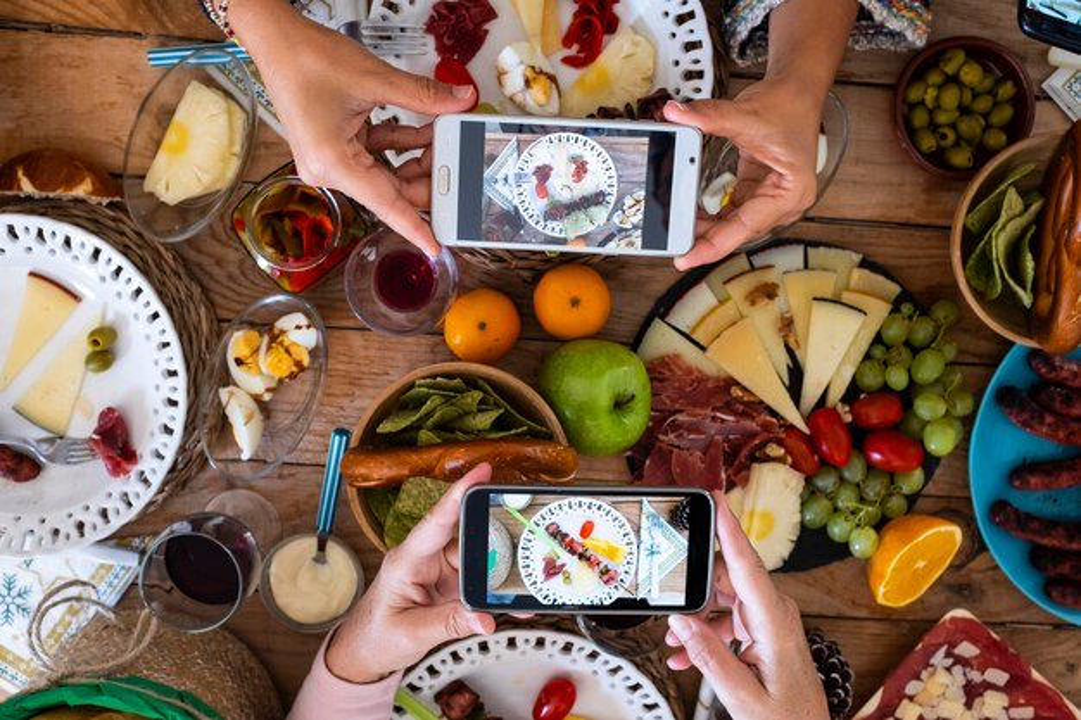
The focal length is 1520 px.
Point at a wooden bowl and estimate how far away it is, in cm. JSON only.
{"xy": [442, 370], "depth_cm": 107.1}
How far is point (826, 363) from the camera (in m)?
1.133
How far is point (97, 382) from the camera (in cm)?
110.4
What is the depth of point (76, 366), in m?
1.100
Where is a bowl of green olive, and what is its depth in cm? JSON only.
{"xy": [962, 106], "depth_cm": 110.9}
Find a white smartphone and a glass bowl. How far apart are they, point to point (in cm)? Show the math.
White smartphone: at (563, 183), depth: about 97.1 cm
Glass bowl: at (156, 132), depth: about 109.3 cm
Offset in the image plane: about 29.5 cm
Depth offset = 109.3 - 97.1 = 12.2 cm
Distance = sqrt(offset in the image plane^2 + depth offset^2) = sqrt(29.5^2 + 12.2^2) = 31.9 cm
